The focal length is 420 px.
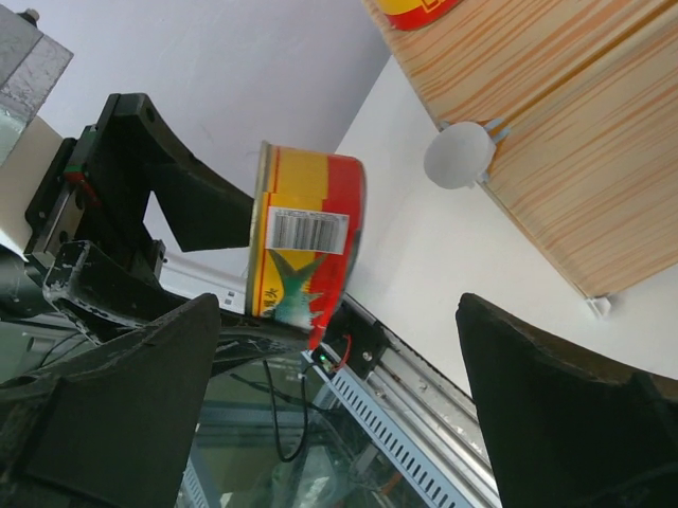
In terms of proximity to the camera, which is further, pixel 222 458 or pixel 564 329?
pixel 222 458

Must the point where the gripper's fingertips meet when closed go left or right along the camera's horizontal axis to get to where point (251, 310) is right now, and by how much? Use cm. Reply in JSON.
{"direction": "left", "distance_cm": 4.1}

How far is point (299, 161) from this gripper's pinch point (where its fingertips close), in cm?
6.4

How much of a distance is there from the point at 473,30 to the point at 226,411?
100.7cm

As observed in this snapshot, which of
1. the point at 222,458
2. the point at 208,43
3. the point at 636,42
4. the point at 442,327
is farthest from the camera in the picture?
the point at 222,458

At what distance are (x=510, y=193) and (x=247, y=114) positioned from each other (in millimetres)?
621

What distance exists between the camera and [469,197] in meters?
0.577

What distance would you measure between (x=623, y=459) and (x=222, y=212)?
0.217 metres

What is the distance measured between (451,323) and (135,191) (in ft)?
1.397

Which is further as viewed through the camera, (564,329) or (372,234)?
(372,234)

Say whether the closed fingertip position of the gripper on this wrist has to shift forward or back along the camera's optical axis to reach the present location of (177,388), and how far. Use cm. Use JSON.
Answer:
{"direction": "back", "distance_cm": 4.0}

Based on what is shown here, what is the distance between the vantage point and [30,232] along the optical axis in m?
0.153

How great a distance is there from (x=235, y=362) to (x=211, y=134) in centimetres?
61.5

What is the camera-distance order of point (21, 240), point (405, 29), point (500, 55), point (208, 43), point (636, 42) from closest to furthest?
1. point (21, 240)
2. point (636, 42)
3. point (500, 55)
4. point (405, 29)
5. point (208, 43)

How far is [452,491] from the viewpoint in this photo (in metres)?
0.465

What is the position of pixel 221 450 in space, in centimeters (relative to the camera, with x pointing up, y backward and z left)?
(-50.7, -105.8, 31.1)

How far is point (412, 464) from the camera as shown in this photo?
0.507 metres

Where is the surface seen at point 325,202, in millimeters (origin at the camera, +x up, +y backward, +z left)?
(21, -169, 7)

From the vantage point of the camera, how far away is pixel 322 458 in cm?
131.9

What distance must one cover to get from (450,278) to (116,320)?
1.528ft

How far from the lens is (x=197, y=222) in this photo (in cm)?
24.5

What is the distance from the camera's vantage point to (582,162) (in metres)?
0.238

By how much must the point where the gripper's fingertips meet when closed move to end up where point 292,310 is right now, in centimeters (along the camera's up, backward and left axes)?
(-1.0, -4.6, 2.2)

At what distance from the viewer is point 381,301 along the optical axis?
623mm

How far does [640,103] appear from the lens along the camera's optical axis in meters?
0.211

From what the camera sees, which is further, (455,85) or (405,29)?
(405,29)

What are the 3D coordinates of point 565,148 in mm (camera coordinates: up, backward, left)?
(58, -225, -122)
